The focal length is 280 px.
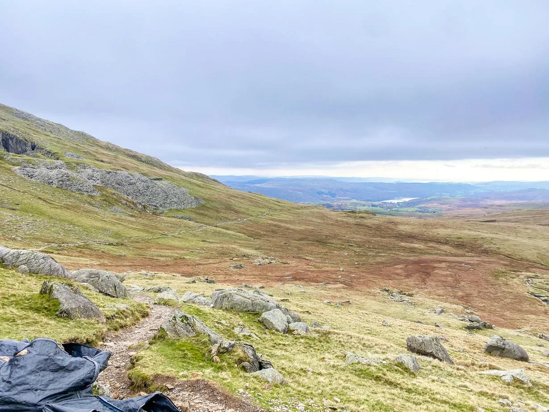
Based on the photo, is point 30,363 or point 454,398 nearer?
point 30,363

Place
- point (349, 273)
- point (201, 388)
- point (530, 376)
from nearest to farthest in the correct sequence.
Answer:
point (201, 388), point (530, 376), point (349, 273)

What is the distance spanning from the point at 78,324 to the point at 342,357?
64.2ft

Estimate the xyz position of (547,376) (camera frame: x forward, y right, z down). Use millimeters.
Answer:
(24703, 23776, 14860)

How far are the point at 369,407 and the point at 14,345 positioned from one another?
16.5 meters

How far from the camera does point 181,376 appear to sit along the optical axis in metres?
14.2

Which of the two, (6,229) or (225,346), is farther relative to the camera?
(6,229)

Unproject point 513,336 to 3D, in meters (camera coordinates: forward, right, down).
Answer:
(40.72, 34.32, 18.73)

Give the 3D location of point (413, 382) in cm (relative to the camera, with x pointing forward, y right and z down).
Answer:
(2002, 982, 1242)

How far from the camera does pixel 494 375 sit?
23.9m

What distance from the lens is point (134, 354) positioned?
16.6 m

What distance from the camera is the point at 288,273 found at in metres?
70.9

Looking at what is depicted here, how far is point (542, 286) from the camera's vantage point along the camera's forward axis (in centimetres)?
7150

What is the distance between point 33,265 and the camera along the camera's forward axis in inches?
1083

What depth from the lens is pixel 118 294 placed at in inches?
1147

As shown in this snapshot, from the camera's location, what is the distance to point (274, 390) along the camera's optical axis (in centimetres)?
1466

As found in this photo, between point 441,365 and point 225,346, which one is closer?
point 225,346

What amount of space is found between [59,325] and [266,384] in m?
13.4

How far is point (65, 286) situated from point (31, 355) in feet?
47.4

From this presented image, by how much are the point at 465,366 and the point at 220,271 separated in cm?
5005

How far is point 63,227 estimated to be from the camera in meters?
78.8

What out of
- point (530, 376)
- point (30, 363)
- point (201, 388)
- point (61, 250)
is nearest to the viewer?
point (30, 363)

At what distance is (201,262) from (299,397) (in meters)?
63.2
